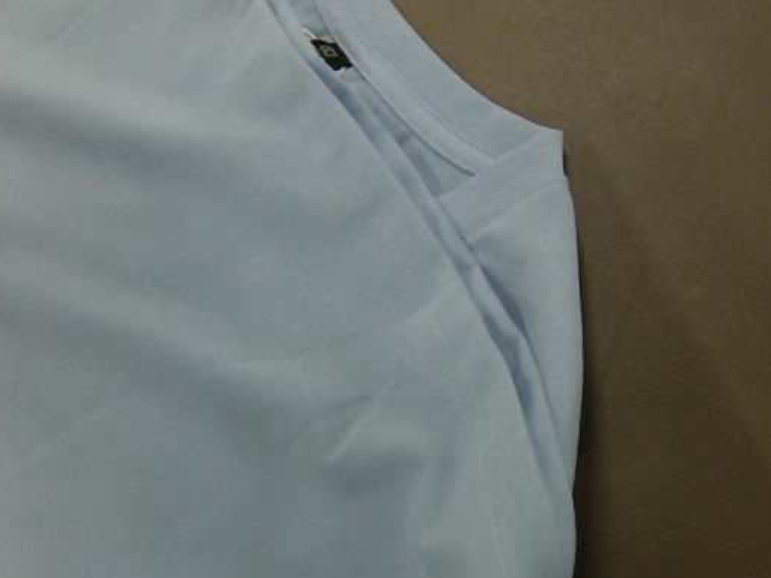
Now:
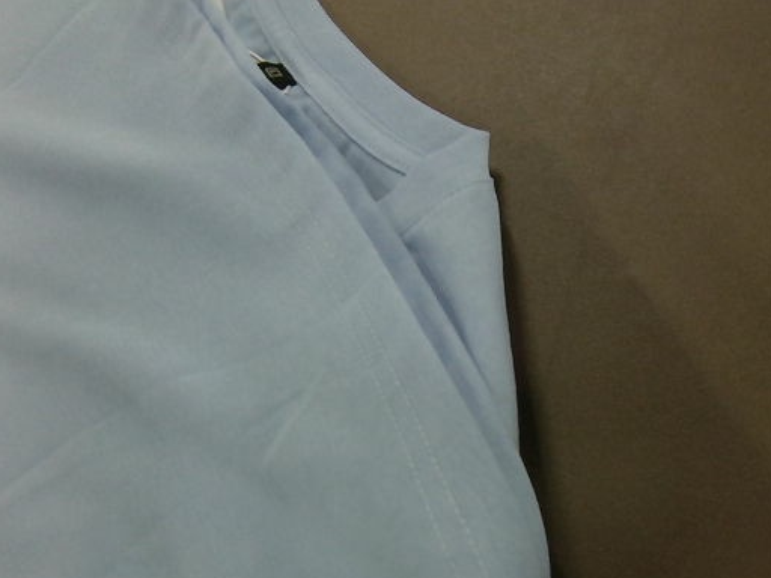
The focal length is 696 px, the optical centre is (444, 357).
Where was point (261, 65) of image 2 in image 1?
[314, 43]
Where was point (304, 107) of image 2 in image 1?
[360, 91]
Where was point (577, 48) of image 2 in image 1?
[650, 53]
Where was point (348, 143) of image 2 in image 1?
[409, 135]
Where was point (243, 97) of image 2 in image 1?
[296, 76]
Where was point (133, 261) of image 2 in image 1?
[172, 237]
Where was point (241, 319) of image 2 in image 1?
[285, 306]
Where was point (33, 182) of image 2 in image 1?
[68, 148]
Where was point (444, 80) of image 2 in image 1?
[510, 75]
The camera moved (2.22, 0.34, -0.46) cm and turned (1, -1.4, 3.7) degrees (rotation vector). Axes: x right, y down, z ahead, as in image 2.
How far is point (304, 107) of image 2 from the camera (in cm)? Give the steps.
Match in image 1: (360, 91)
Lens distortion: small
With the camera's turn undone = (360, 91) rotated by (-1, 1.4, -3.7) degrees = (361, 111)
Disparity in x = 361 - 304 = 57 px
Pixels from centre = 361 - 444 = -83 px
Depth = (focal length * move right - pixels from centre * move ahead) / disparity = (696 * 2.22 - (-83) * (-0.46)) / 57 = (1545.12 - 38.18) / 57 = 1506.94 / 57 = 26.4 cm
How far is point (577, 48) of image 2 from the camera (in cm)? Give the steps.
Match in image 1: (650, 53)
Lens distortion: small
With the camera's turn undone = (650, 53) rotated by (-1, 1.4, -3.7) degrees = (647, 52)
Disparity in x = 647 - 577 = 70 px
Pixels from centre = 647 - 444 = 203 px
Depth = (focal length * move right - pixels from centre * move ahead) / disparity = (696 * 2.22 - 203 * (-0.46)) / 70 = (1545.12 - (-93.38)) / 70 = 1638.5 / 70 = 23.4 cm
